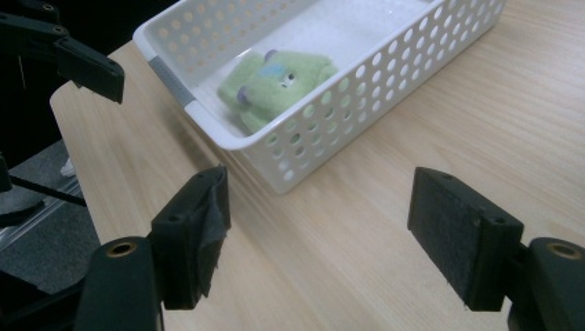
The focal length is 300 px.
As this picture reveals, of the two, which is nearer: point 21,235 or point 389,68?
point 389,68

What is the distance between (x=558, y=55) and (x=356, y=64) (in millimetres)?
188

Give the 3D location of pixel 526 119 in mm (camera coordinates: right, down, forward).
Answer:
(176, -34, 223)

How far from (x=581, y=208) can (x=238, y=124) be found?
266 millimetres

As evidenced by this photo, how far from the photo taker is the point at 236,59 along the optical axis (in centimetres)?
35.7

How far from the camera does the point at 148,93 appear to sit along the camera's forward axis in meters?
0.368

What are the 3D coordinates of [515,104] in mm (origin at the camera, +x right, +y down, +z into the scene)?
(174, -48, 231)

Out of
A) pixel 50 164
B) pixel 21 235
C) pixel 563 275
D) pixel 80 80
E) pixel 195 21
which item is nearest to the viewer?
pixel 563 275

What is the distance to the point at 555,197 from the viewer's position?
190mm

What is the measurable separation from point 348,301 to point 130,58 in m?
0.427

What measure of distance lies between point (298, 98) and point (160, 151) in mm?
163

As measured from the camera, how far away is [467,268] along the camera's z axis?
7.2cm

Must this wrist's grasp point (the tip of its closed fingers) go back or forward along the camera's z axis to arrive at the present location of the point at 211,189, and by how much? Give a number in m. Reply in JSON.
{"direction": "back", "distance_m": 0.028}

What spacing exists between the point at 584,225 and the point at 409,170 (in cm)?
10.4

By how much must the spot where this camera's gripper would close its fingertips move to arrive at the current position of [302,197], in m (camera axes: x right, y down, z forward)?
(0.000, 0.019, 0.124)

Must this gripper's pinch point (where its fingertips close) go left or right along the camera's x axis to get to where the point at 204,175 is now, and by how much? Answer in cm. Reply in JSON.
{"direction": "left", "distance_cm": 3.6}

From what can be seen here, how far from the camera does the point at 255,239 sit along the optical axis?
0.749 feet

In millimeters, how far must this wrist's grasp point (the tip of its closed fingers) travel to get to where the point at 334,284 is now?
112

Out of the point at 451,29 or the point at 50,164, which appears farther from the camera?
the point at 50,164

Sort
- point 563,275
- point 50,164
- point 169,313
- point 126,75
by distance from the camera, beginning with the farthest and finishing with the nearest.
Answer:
point 50,164 → point 126,75 → point 169,313 → point 563,275

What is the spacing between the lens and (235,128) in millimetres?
295

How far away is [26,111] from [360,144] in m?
1.509

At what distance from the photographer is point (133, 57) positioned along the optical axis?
1.391ft

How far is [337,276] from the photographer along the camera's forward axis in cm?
19.9

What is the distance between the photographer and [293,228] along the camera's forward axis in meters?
0.225

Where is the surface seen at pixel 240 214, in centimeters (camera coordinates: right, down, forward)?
(-4.1, 4.0, 24.3)

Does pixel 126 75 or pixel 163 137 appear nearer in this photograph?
pixel 163 137
